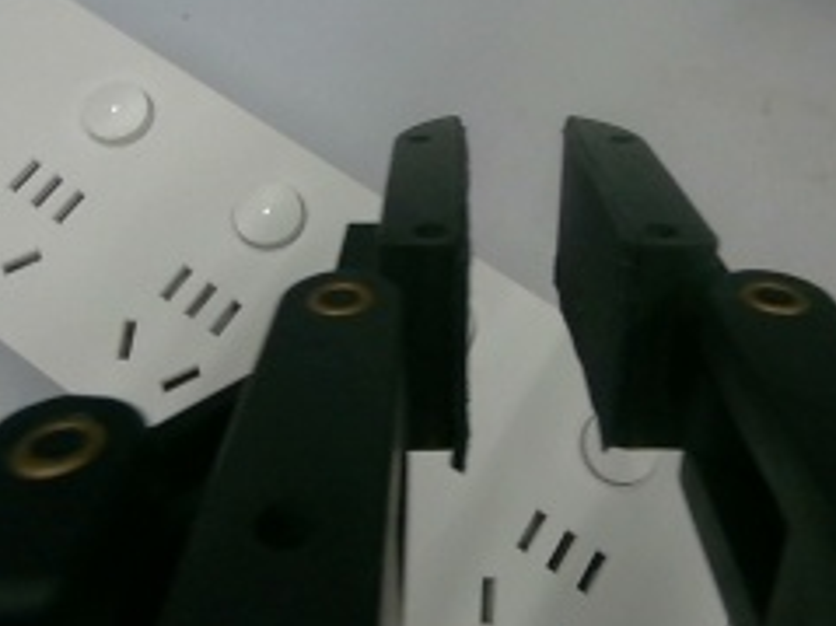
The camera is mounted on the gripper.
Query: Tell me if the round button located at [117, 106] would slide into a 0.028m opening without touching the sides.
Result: Yep.
